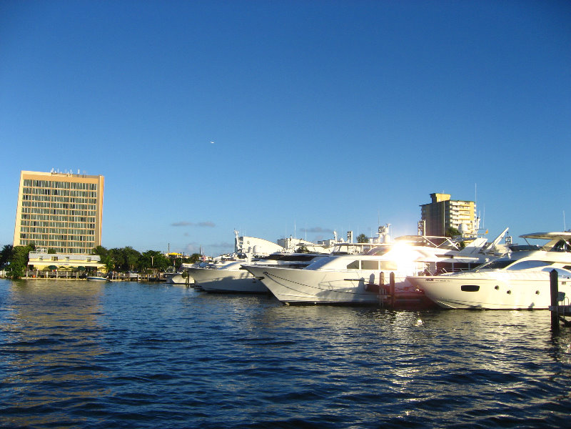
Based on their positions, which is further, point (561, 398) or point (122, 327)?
point (122, 327)

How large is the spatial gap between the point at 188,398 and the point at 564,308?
1907 centimetres

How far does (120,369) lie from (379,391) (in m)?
7.99

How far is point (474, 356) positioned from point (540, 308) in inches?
663

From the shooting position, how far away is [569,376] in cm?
1440

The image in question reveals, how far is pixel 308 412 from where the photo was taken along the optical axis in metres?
11.1

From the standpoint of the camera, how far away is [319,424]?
1034cm

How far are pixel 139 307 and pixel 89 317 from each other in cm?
815

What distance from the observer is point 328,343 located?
19188 mm

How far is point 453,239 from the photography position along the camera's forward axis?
51.3 meters

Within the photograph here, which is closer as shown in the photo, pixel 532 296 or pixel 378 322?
pixel 378 322

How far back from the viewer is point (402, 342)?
19859 mm

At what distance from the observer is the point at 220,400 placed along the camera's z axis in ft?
39.1

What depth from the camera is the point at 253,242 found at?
239 feet

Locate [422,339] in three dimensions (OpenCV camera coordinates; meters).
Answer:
(5.92, 5.37, 20.53)

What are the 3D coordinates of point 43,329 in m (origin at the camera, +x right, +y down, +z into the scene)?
(-11.71, 5.53, 23.02)

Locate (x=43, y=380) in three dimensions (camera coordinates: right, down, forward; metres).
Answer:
(-7.02, 4.79, 13.81)

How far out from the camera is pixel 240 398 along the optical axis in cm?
1206

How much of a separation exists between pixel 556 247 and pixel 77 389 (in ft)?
119

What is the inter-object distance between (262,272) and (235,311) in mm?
3433

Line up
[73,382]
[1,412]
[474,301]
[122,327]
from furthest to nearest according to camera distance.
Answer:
[474,301], [122,327], [73,382], [1,412]

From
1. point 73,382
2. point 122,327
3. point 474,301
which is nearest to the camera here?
point 73,382
